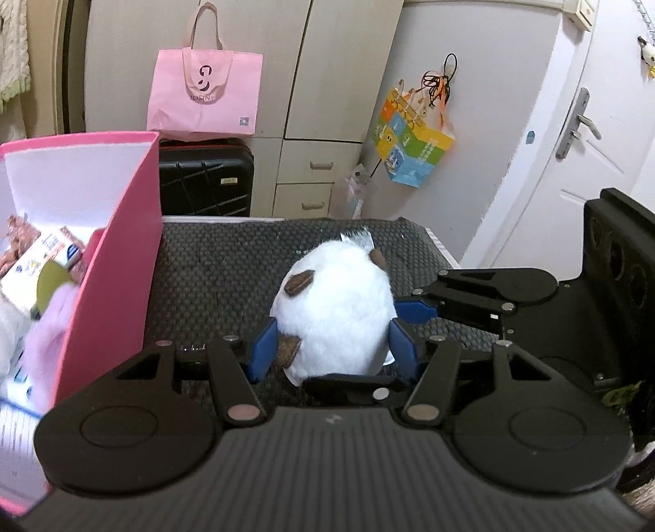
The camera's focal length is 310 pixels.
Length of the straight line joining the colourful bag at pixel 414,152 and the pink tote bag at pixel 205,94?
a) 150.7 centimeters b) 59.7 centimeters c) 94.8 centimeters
b
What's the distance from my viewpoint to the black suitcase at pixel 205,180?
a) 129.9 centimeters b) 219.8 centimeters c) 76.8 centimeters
c
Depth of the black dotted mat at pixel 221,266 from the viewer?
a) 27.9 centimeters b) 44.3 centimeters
a
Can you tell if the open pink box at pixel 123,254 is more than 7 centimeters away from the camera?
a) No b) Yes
b
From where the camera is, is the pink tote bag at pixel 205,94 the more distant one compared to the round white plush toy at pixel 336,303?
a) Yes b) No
a
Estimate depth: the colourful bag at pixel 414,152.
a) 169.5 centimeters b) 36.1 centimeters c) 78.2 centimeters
c
